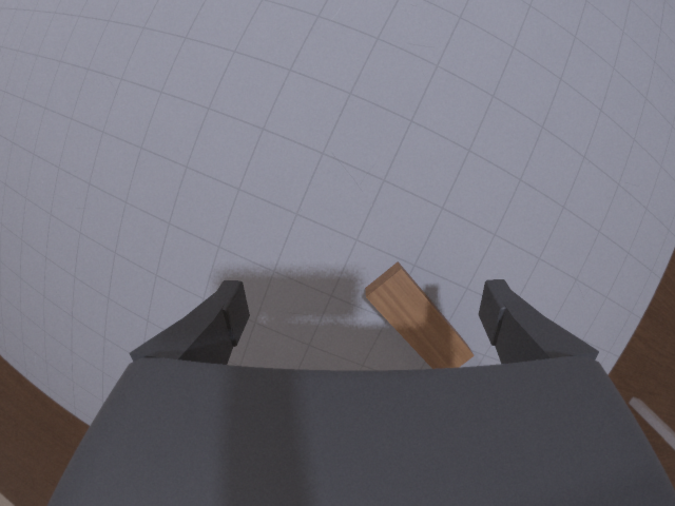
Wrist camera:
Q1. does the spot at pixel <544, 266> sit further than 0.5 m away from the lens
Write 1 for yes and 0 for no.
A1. 0

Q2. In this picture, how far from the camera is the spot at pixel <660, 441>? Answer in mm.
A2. 1245 mm.

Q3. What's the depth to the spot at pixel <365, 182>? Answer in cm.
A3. 21.1 cm.

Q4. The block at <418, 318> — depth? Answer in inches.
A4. 8.4 in.

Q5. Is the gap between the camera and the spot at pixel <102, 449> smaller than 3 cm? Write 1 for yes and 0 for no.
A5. 0

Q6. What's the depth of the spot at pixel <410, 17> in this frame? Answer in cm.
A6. 18.3 cm.

